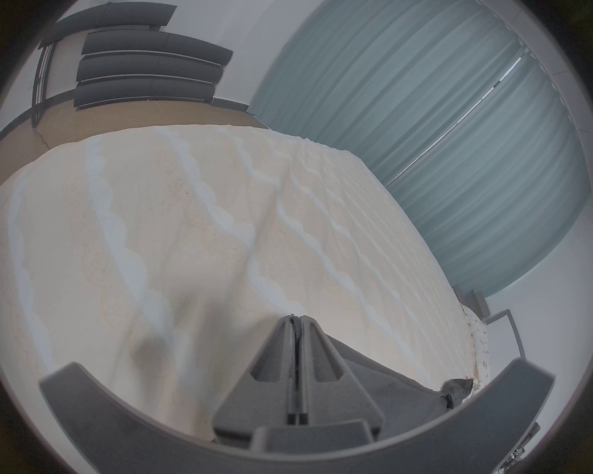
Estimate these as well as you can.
**Question:** What's the z-distance of the point at [366, 311] from the camera, in cm?
**Answer:** It's about 16.8 cm away.

**Question:** please estimate depth for the point at [330, 309]
Use cm.
**Answer:** The point at [330, 309] sits about 14.2 cm away.

**Question:** what is distance between the point at [414, 274] and the point at [405, 108]
Use cm.
**Answer:** ~136.5 cm

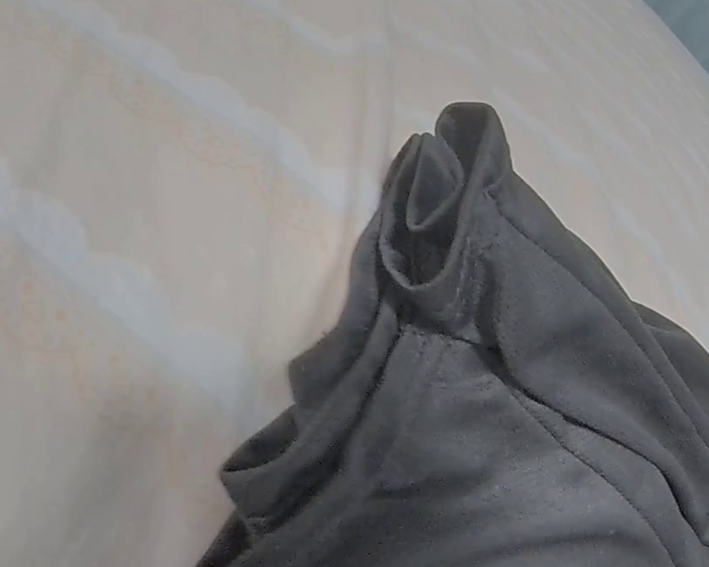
**Question:** What's the z-distance of the point at [23, 409] from the camera, in cm?
**Answer:** It's about 7.6 cm away.

**Question:** please estimate depth for the point at [200, 378]
Use cm.
**Answer:** The point at [200, 378] sits about 10.1 cm away.

**Question:** what is distance between the point at [23, 409] and the point at [175, 447]
Use cm.
**Answer:** ~3.6 cm

